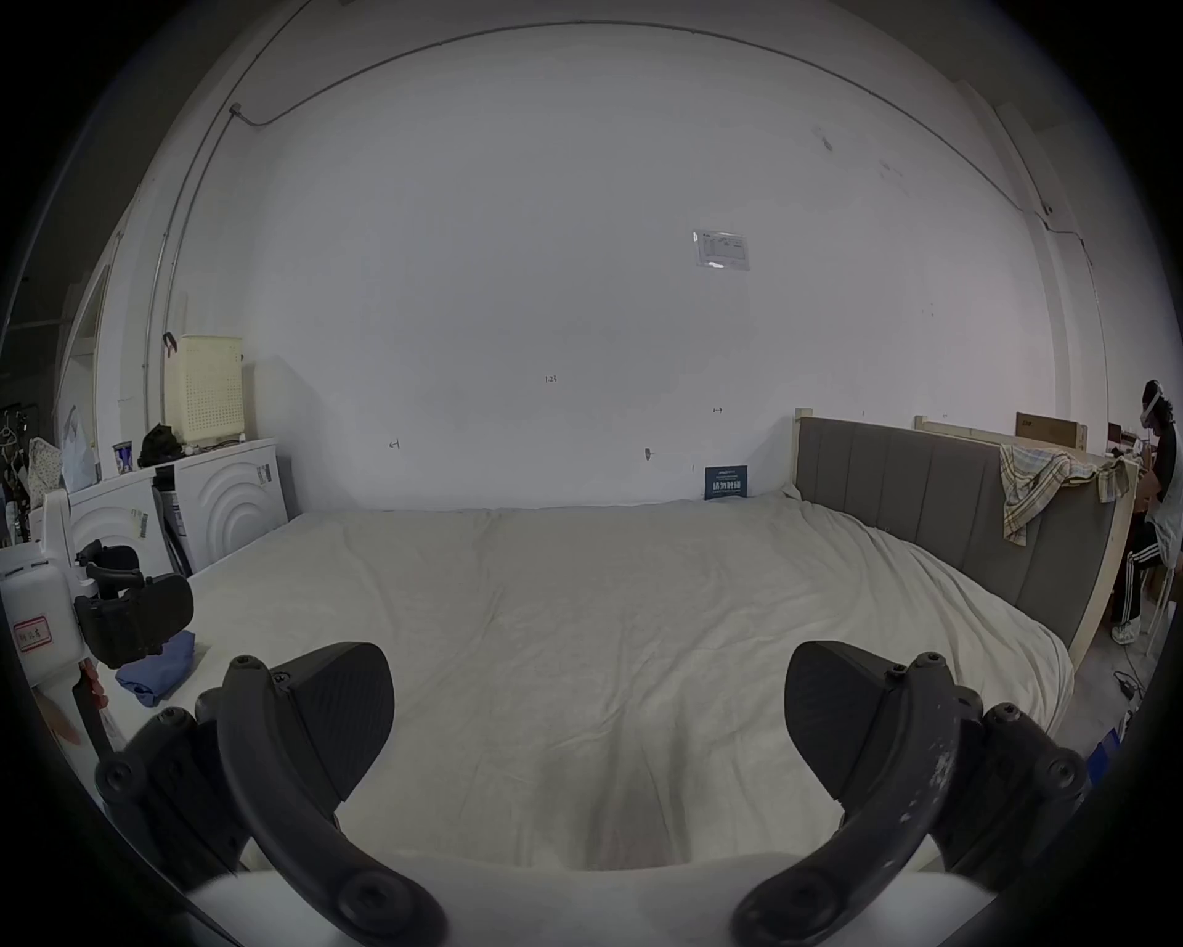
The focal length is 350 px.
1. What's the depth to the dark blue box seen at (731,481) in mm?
1278
